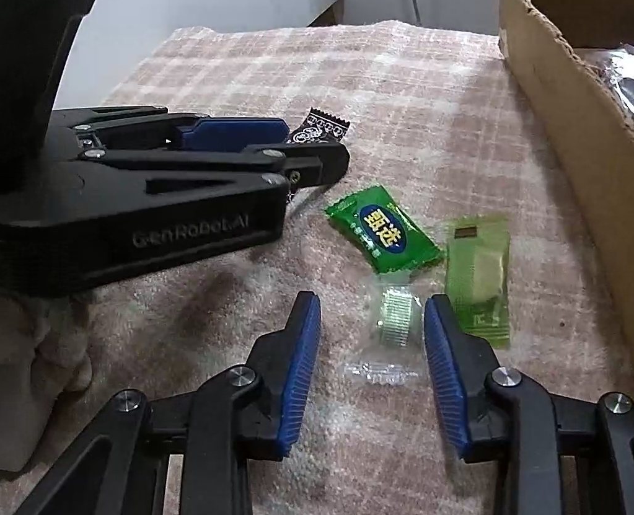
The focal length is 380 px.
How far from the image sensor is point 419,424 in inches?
4.23

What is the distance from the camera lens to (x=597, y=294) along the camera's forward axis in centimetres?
10.9

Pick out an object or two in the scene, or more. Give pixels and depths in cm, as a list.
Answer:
- bright green candy wrapper (383,230): 14.2 cm

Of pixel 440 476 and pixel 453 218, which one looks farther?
pixel 453 218

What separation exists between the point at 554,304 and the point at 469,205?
5.3 cm

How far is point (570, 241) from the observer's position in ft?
0.400

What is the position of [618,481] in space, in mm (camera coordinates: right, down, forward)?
(50, 43, 43)

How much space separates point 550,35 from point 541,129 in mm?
64

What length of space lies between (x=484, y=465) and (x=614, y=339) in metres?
0.061

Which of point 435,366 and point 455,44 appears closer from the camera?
point 435,366

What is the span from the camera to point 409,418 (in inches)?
4.31

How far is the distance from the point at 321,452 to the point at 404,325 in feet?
0.167

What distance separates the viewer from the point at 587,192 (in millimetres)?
111

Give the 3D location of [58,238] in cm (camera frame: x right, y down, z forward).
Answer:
(-5.6, -0.2, 6.9)

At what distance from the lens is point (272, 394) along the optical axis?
0.079 meters

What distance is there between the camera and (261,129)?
18.1 centimetres

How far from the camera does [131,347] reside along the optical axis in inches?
5.85

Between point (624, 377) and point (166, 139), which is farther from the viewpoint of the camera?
point (166, 139)
